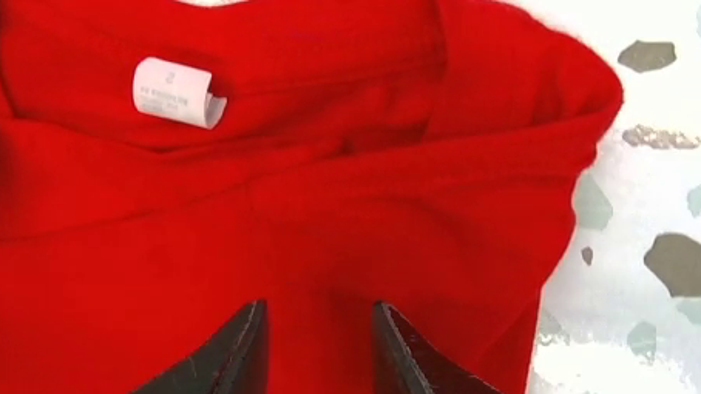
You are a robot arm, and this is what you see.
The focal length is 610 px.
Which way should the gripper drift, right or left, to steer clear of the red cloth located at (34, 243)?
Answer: Right
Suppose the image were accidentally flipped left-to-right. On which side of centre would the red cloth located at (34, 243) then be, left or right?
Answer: Right
